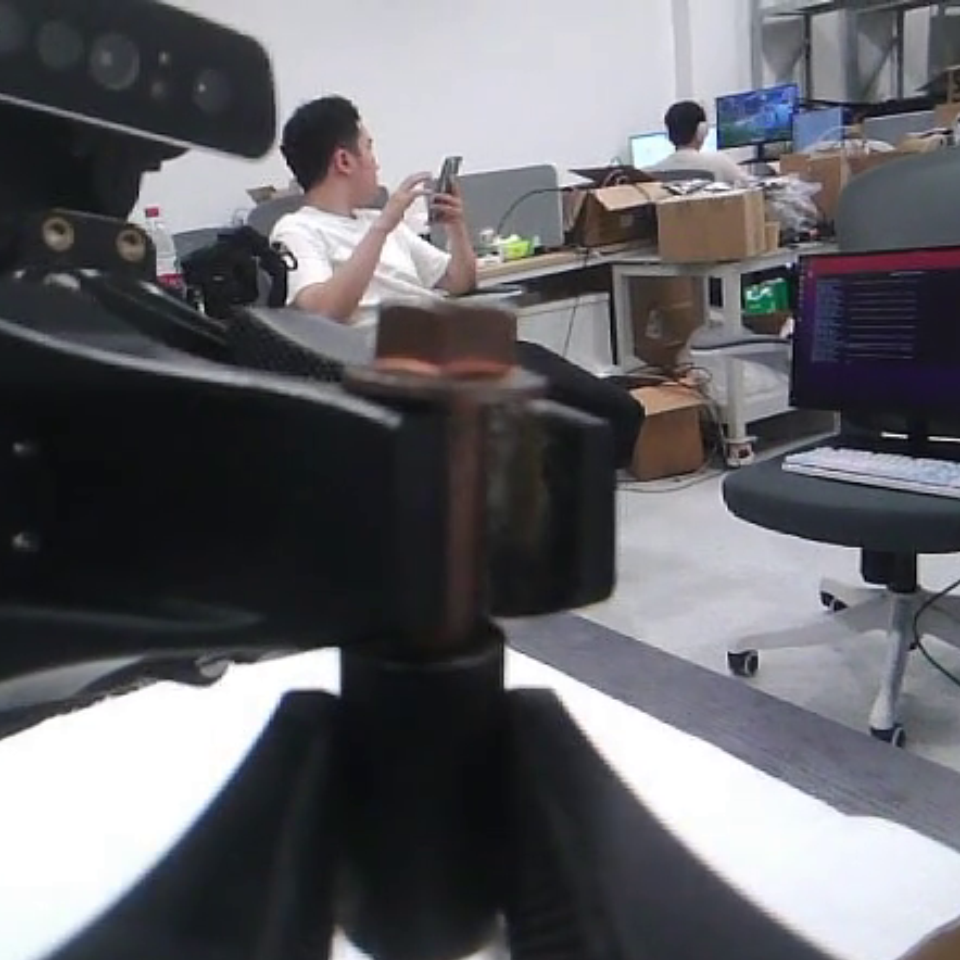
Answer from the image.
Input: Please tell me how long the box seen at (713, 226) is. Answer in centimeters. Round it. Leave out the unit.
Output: 33
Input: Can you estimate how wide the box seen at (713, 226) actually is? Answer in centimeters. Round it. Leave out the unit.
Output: 20
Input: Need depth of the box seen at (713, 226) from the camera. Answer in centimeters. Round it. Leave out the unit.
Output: 331
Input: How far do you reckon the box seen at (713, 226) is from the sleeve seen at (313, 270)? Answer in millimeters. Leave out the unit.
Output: 1450
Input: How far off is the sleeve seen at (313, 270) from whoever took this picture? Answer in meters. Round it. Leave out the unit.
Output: 2.48
